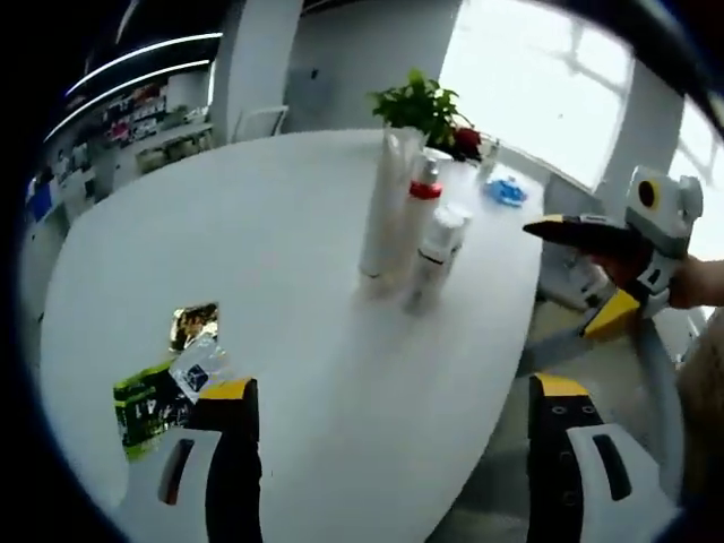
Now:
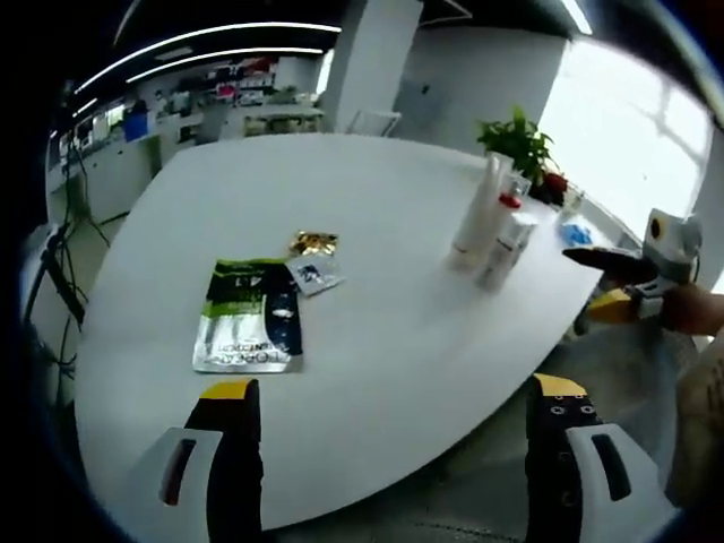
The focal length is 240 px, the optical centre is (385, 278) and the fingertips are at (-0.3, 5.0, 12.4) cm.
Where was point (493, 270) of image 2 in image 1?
[424, 292]
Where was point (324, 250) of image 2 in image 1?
[205, 333]
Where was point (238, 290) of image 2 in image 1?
[141, 422]
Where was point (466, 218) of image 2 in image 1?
[370, 232]
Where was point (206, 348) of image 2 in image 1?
out of view
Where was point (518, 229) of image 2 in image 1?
[447, 232]
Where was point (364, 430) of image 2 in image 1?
out of view
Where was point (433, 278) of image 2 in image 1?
[346, 326]
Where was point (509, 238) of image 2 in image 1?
[437, 247]
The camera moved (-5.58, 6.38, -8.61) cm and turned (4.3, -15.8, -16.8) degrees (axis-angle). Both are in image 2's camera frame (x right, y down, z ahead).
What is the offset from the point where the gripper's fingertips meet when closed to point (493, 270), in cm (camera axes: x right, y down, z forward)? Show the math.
In image 1: (424, 292)
Lens distortion: small
Without the rotation = (424, 292) rotated by (-4.3, 15.8, 16.8) degrees = (487, 334)
Shift in y = 334 - 270 = 64 px
Pixels from centre = 334 - 278 = 56 px
Depth = (focal length * move down - pixels from centre * move ahead) / shift = (240 * 6.38 - 56 * (-8.61)) / 64 = (1531.2 - (-482.16)) / 64 = 2013.36 / 64 = 31.5 cm
Right of the camera: about 15.2 cm
Down from the camera: about -1.1 cm
From the fingertips = (right, down, depth) - fingertips = (15.2, -1.1, 31.5) - (-0.3, 5.0, 12.4) = (15.5, -6.1, 19.1) cm
Between the fingers? no
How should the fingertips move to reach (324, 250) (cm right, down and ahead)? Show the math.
In image 1: (205, 333)
Lens distortion: noticeable, but triangulation still works here
Without the rotation = (205, 333) rotated by (-4.3, 15.8, 16.8) degrees = (282, 304)
Shift in y = 304 - 250 = 54 px
Pixels from centre = 304 - 278 = 26 px
Depth = (focal length * move down - pixels from centre * move ahead) / shift = (240 * 6.38 - 26 * (-8.61)) / 54 = (1531.2 - (-223.86)) / 54 = 1755.06 / 54 = 32.5 cm
Right of the camera: about -8.5 cm
Down from the camera: about -3.9 cm
From the fingertips = (right, down, depth) - fingertips = (-8.5, -3.9, 32.5) - (-0.3, 5.0, 12.4) = (-8.2, -8.9, 20.1) cm
Between the fingers? no
